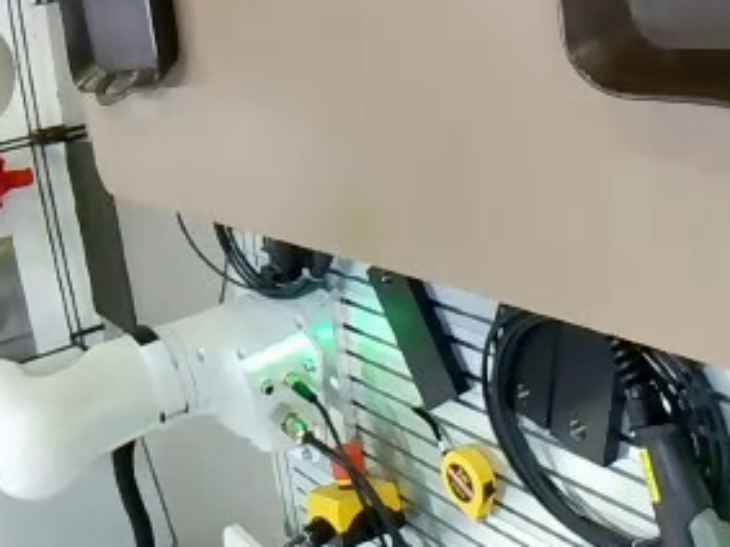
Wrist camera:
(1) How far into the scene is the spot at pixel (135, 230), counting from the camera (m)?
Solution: Approximately 3.912 meters.
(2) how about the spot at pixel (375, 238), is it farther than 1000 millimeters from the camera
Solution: No.
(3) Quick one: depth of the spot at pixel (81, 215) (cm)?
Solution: Approximately 411.7 centimeters.
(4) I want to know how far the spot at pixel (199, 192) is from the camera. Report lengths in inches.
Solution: Approximately 33.9 inches.
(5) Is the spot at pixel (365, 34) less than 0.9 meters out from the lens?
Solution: Yes.
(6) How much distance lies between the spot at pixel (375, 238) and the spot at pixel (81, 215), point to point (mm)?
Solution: Approximately 3730 millimeters.
